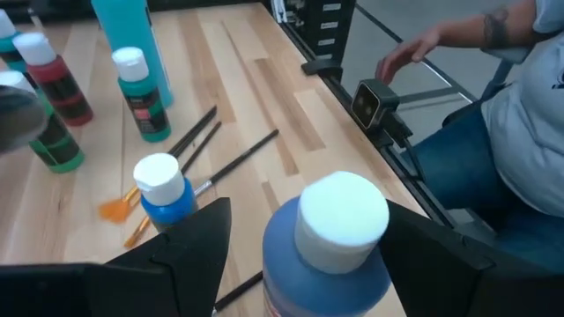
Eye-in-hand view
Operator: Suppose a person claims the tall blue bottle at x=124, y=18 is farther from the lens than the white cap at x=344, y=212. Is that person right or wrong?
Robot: right
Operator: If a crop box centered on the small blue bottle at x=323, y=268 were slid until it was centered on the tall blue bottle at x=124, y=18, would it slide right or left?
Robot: left
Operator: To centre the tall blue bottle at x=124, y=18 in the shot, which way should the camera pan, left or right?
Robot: left
